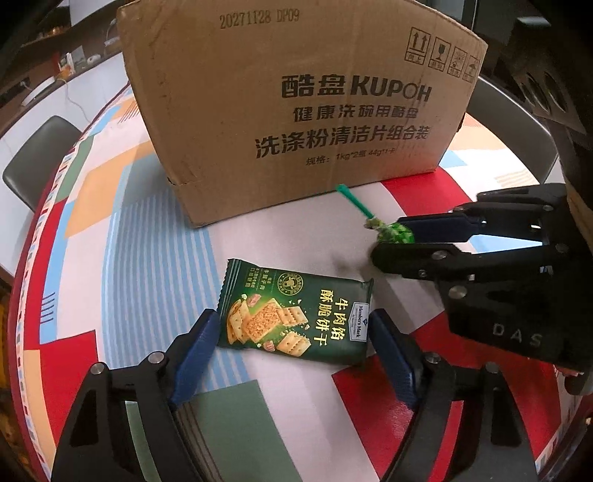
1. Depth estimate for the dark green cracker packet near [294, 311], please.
11.4 centimetres.
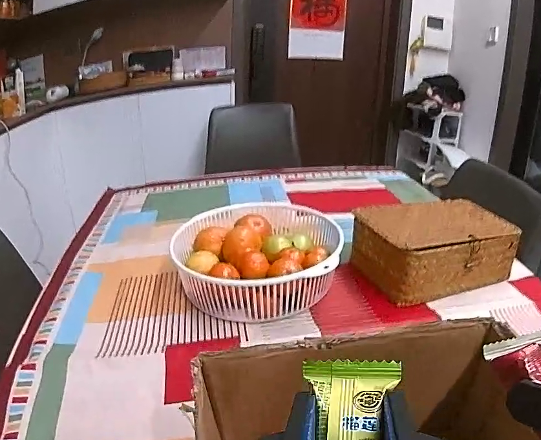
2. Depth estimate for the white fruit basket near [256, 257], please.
52.1 centimetres.
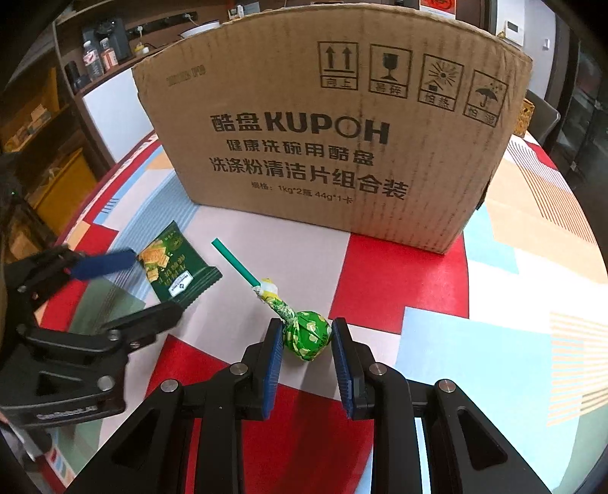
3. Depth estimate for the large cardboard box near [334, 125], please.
10.0 centimetres.
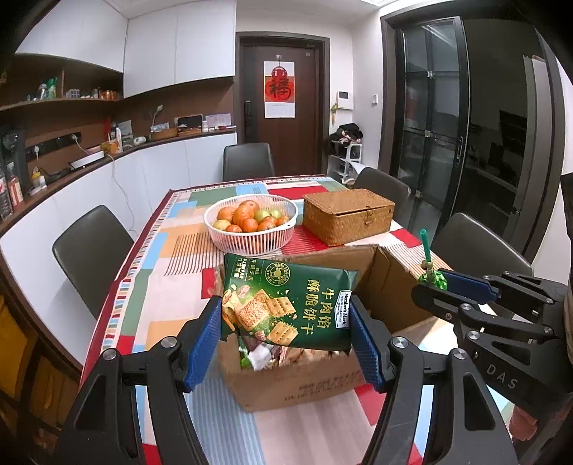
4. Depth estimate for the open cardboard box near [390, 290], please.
28.6 centimetres.
